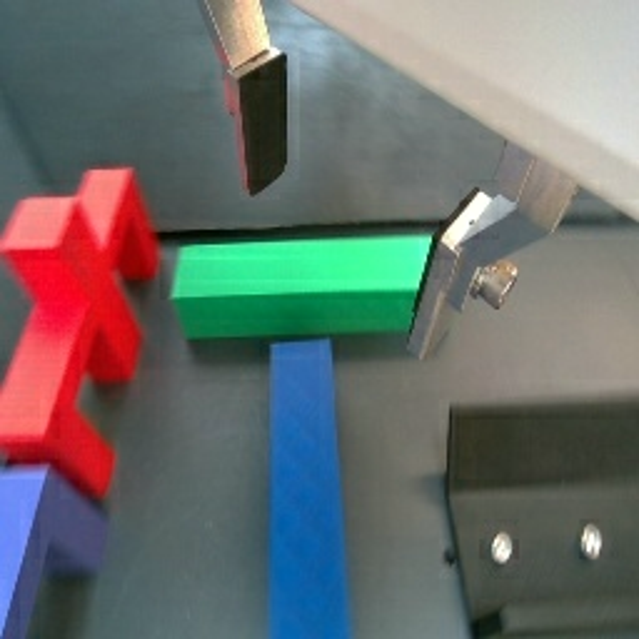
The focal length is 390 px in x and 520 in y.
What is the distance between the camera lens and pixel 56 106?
1.034 feet

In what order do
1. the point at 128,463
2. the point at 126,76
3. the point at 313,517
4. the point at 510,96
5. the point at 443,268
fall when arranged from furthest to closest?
the point at 126,76
the point at 128,463
the point at 313,517
the point at 443,268
the point at 510,96

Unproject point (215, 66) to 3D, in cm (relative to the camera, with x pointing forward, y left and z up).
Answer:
(31.5, 7.8, 15.6)

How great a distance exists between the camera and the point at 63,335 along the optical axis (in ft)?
0.697

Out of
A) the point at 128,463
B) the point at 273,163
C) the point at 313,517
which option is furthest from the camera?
the point at 128,463

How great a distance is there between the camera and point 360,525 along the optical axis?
0.231 meters

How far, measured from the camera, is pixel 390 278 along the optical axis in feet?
0.881

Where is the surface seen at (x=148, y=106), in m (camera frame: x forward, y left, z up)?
(0.318, 0.134, 0.133)

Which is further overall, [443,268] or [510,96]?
[443,268]

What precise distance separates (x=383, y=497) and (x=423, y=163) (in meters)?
0.209

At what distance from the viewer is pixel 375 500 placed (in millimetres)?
237

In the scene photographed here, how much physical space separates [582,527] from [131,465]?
27.4 centimetres

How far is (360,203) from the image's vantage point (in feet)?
1.090

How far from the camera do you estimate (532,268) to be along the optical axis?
0.320 meters

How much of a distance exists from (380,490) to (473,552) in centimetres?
5.7

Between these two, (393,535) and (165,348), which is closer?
(393,535)

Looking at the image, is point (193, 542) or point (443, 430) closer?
point (193, 542)

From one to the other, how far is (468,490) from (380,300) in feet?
0.345

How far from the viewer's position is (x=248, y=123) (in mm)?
153

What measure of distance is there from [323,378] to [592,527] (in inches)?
6.42

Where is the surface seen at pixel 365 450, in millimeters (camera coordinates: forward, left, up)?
(252, -35, -62)

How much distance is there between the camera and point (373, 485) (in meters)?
0.242

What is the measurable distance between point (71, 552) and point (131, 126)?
0.245 m
